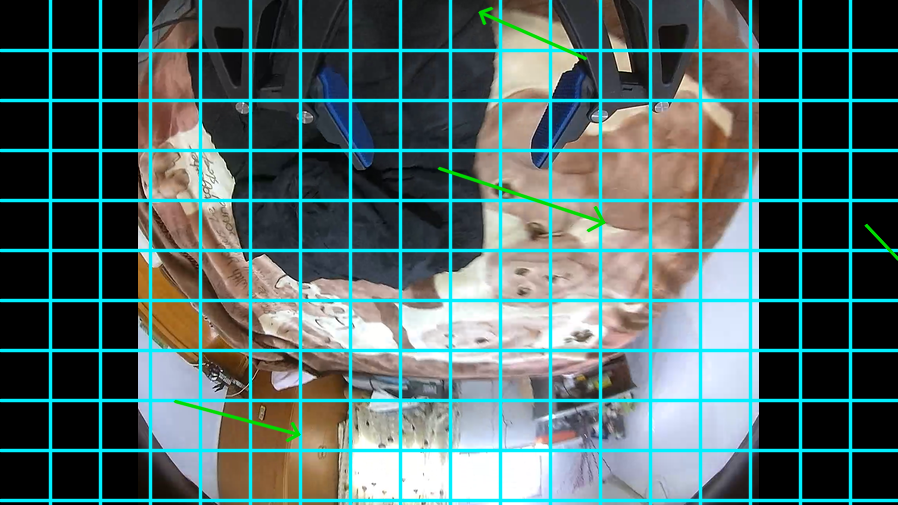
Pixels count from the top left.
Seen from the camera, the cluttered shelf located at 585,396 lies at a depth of 135 cm.
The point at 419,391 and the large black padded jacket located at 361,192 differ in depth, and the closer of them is the large black padded jacket located at 361,192.
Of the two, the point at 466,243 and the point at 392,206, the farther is the point at 466,243.
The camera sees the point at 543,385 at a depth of 147 cm.
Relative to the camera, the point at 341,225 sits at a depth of 32 cm.
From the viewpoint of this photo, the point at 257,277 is 58 cm away.
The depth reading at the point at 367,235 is 33 cm.
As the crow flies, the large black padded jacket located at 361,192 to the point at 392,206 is 5 cm.
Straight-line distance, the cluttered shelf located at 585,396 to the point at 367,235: 189 cm.
